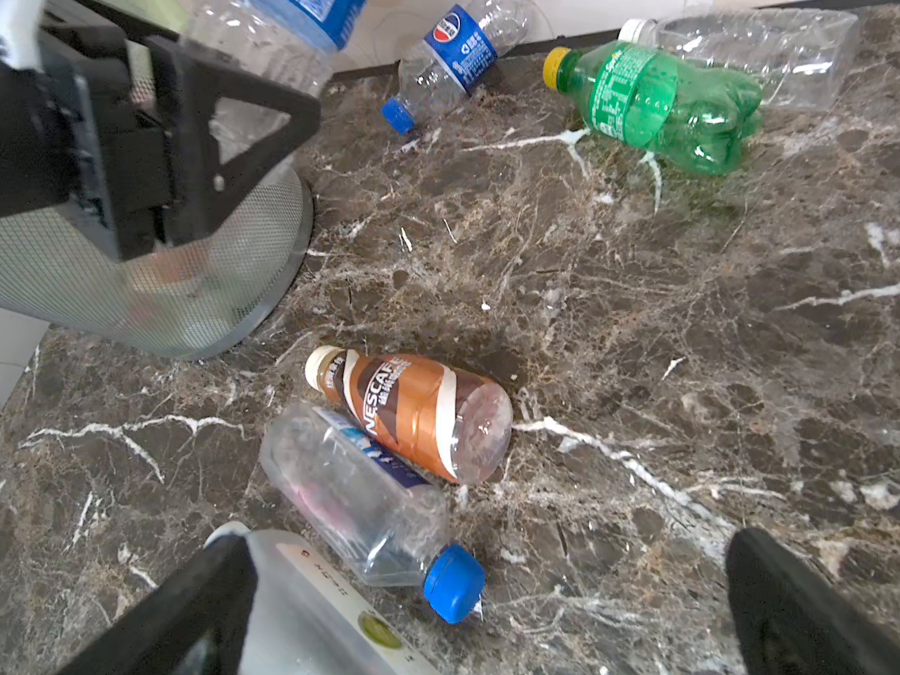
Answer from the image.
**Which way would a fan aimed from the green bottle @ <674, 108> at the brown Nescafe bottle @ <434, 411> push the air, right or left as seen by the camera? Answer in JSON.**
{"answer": "left"}

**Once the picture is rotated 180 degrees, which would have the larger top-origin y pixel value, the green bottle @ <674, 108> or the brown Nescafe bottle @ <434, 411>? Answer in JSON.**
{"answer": "the green bottle"}

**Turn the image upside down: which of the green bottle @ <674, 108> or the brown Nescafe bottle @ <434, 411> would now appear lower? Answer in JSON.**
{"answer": "the green bottle"}

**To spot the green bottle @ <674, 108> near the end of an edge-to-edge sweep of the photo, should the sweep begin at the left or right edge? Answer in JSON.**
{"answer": "left"}

